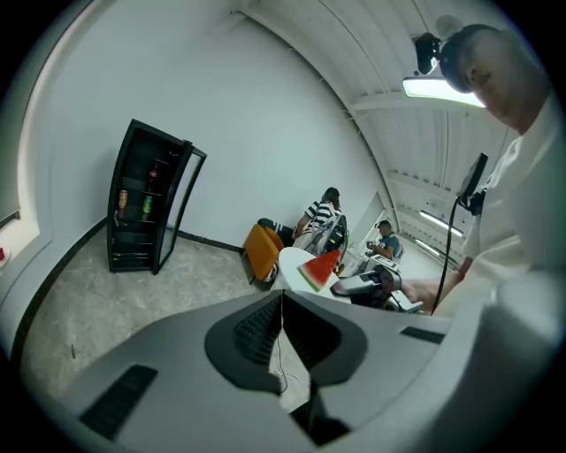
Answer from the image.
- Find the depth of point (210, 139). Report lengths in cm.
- 108.4 cm.
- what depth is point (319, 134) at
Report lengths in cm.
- 153.8 cm.
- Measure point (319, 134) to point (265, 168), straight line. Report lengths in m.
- 0.883 m.
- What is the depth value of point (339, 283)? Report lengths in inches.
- 8.5 in.
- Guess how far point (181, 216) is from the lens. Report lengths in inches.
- 41.1 in.
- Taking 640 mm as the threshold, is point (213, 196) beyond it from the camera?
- Yes.
